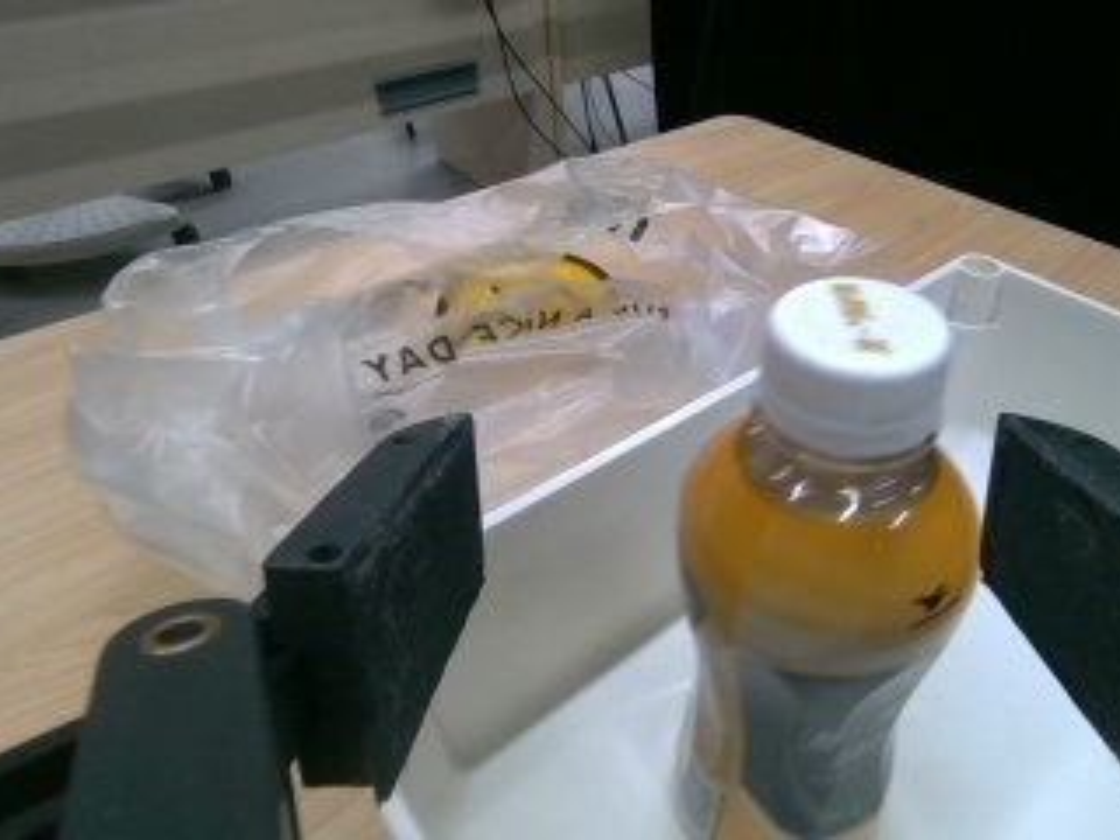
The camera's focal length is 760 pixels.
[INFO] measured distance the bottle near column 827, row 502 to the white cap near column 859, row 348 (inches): 1.0
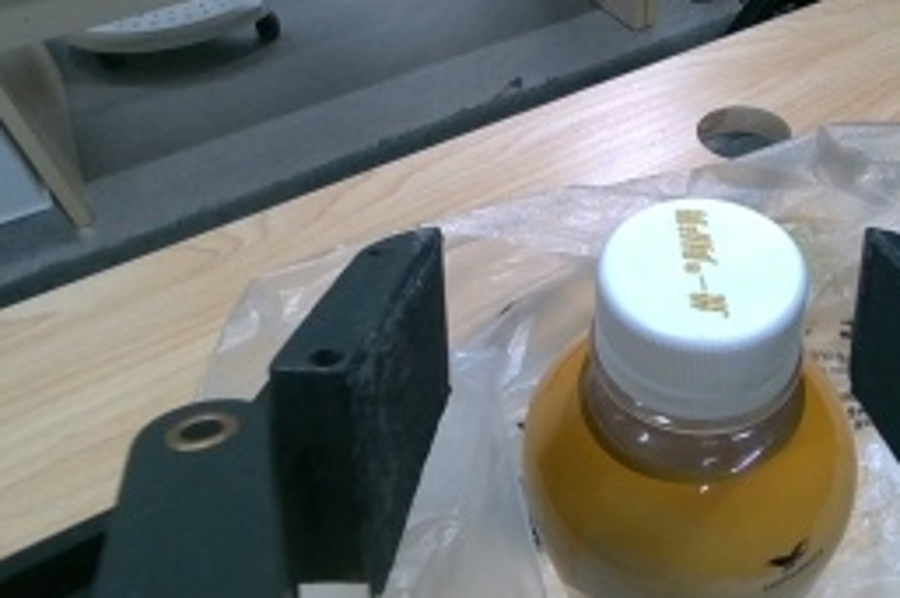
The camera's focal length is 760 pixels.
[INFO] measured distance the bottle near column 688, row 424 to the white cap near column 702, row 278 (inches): 0.8
